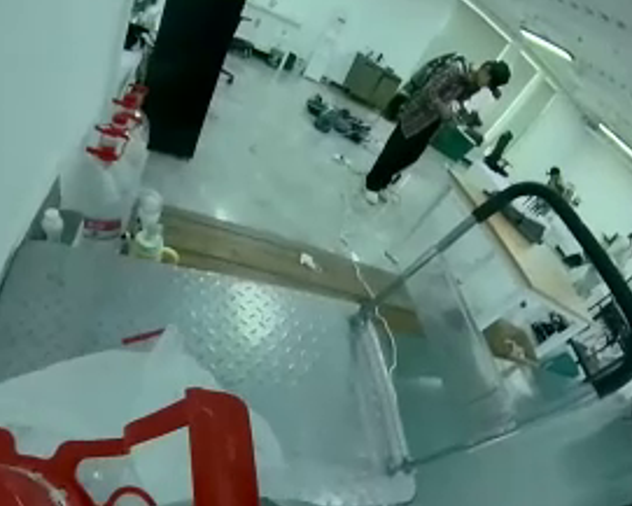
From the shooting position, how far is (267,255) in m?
1.710

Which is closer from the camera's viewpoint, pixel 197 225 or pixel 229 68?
pixel 197 225

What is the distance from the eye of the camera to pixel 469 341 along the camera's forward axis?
2.587 feet

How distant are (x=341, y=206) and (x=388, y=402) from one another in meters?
2.010

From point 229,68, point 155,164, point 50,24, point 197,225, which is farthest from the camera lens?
point 229,68

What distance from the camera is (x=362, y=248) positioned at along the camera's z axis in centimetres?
249.2

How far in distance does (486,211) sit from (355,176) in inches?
103.00

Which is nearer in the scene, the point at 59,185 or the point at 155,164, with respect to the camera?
the point at 59,185

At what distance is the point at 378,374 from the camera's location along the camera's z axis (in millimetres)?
995

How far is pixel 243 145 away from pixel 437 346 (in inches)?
91.40

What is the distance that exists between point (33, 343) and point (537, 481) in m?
2.066

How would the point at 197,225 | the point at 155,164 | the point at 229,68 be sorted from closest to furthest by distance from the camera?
the point at 197,225 → the point at 155,164 → the point at 229,68

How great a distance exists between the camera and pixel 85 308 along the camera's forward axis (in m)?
0.660

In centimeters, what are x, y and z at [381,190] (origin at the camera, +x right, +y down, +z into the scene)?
(61.3, -59.3, 343.3)

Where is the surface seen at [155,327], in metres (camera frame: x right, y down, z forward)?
(-0.361, 0.162, 0.725)

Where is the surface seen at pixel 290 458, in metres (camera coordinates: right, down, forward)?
(-0.041, 0.444, 0.685)

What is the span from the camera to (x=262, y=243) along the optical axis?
1.783m

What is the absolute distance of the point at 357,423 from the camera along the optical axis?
84.9cm

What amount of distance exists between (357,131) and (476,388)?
388.3cm

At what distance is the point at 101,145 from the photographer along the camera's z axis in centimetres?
110.1

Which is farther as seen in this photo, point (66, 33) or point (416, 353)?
point (416, 353)

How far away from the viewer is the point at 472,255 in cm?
333.3

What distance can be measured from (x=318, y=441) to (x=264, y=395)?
0.558 feet
